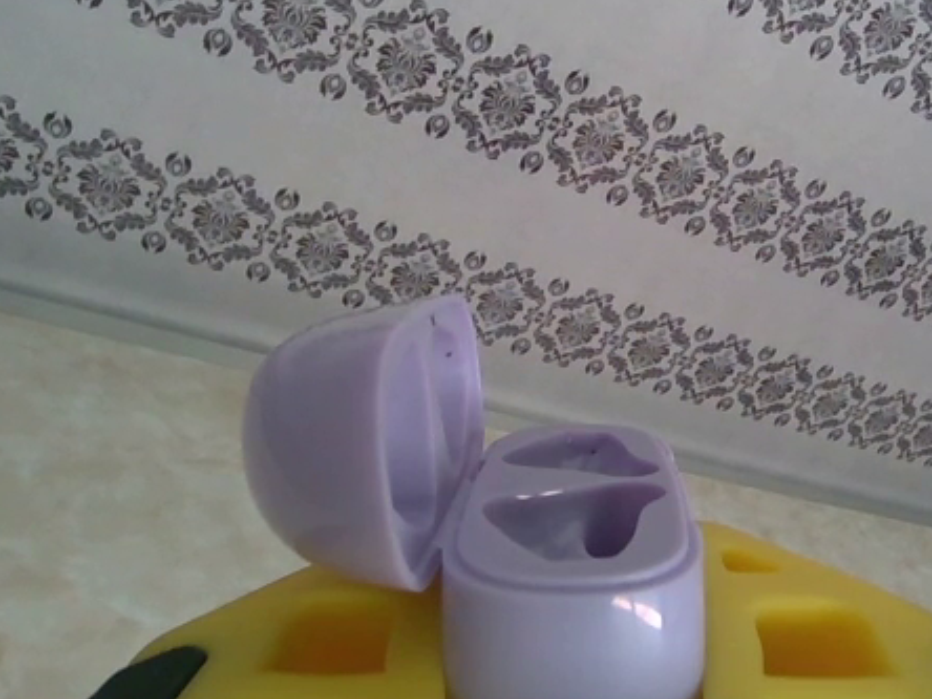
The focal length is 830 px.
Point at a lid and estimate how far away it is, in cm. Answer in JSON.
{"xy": [362, 435], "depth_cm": 6.4}
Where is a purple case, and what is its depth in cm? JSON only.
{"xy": [576, 592], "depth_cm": 5.8}
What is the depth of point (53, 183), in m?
0.444
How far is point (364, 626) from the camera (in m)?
0.073
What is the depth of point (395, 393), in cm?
7.2
